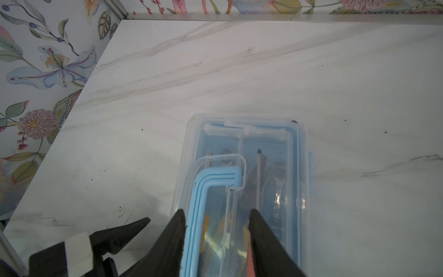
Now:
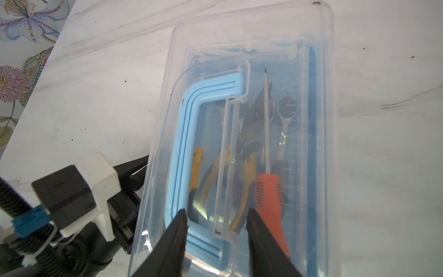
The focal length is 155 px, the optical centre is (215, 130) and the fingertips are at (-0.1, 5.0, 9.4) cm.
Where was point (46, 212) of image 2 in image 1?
out of view
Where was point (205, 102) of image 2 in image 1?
[212, 185]
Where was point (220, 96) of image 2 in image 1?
[223, 183]
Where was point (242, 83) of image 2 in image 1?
[240, 176]
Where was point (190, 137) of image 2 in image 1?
[200, 216]
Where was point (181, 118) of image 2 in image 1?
[193, 198]
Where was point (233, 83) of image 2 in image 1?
[233, 175]
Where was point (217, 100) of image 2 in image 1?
[221, 185]
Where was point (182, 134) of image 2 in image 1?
[194, 213]
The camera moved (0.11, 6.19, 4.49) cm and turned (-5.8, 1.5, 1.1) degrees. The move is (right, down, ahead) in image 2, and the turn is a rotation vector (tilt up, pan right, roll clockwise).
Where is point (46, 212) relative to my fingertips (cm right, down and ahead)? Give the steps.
In image 1: out of view, so can't triangulate
Depth by eye ≈ 11.3 cm
Right of the camera ≈ -12.3 cm
Down from the camera ≈ 5.6 cm
Offset = (right, down, depth) - fingertips = (-12.3, 5.6, 11.3) - (-0.1, 5.0, 9.4) = (-12.2, 0.6, 1.9) cm
Between the fingers? no
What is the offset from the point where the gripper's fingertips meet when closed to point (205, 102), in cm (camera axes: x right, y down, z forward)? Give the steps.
In image 1: (212, 185)
Lens distortion: small, but non-square pixels can throw off triangulation
Depth by eye ≈ 13.2 cm
Right of the camera = (x - centre x) · depth / focal length = (205 - 215) · 13.2 / 155 = -0.9 cm
Down from the camera = (y - centre y) · depth / focal length = (102 - 130) · 13.2 / 155 = -2.4 cm
Offset = (right, down, depth) - fingertips = (-0.9, -2.4, 13.2) - (-0.1, 5.0, 9.4) = (-0.8, -7.4, 3.8) cm
Between the fingers? no
